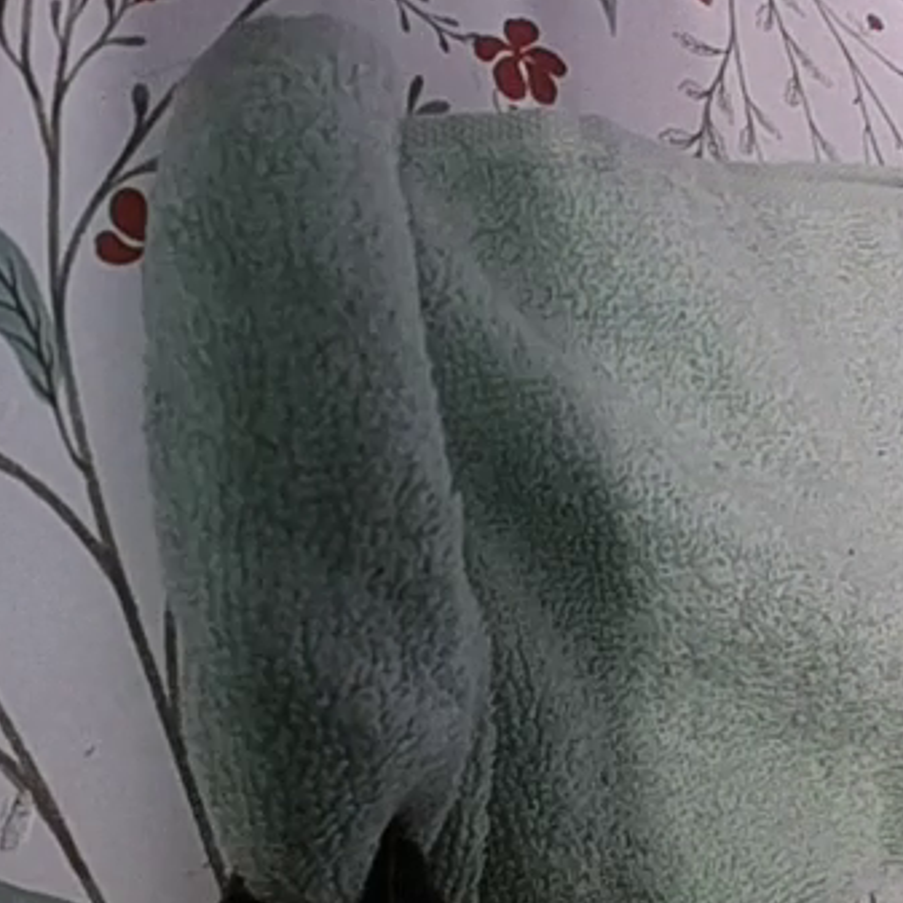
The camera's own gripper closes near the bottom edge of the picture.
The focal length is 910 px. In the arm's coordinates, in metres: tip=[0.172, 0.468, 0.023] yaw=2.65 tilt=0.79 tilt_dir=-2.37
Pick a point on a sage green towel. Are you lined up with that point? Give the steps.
Sage green towel: at (652, 526)
Going straight down, the gripper lands at: (332, 879)
Gap right in the image ≈ 0.048 m
Gap up in the image ≈ 0.043 m
Image right, in the arm's axes = (cos(yaw), sin(yaw)) = (cos(2.65), sin(2.65)) = (-0.882, 0.472)
Image up, in the arm's axes = (-sin(yaw), cos(yaw)) = (-0.472, -0.882)
Move = gap right · image right + gap up · image up = 0.048 · (-0.882, 0.472) + 0.043 · (-0.472, -0.882) = (-0.063, -0.015) m
Target = tip + move = (0.172, 0.468) + (-0.063, -0.015) = (0.109, 0.453) m
Length of the move = √((-0.063)² + (-0.015)²) = 0.065 m
Lined up (within 0.02 m)? 0.065 ≥ 0.02, so no
